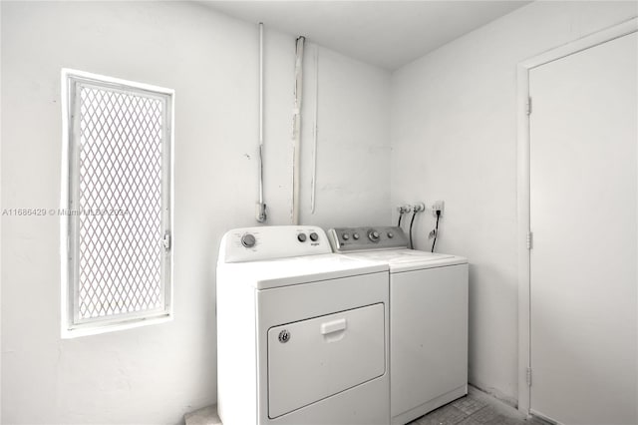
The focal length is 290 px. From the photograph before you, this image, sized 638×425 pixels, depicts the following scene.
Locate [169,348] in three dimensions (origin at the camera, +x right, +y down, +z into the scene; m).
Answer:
(-0.82, 0.74, 1.59)

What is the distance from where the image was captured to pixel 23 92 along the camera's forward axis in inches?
50.4

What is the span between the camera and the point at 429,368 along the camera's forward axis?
1.63m

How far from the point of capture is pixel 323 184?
7.18 ft

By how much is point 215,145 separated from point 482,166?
5.57ft

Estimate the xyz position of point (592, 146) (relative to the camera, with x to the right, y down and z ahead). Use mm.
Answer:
(1351, -327, 1433)

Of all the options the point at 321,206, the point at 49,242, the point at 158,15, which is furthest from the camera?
the point at 321,206

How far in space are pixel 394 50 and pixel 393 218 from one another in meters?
1.33

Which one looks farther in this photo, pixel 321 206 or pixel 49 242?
pixel 321 206

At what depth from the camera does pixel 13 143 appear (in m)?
1.26

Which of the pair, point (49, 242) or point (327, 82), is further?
point (327, 82)

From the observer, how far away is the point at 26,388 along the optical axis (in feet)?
4.20

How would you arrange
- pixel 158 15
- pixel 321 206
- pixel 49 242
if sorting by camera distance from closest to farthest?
1. pixel 49 242
2. pixel 158 15
3. pixel 321 206

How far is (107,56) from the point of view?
1.45m

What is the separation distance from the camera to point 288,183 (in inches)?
79.3

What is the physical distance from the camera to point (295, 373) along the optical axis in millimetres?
1212

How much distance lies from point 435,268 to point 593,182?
86 cm

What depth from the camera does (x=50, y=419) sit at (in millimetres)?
1319

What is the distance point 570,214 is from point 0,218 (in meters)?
2.68

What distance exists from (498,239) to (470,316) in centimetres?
57

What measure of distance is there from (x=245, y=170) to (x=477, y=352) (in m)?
1.93

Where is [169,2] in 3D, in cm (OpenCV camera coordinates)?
(-82, -116, 161)

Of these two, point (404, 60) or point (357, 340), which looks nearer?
point (357, 340)
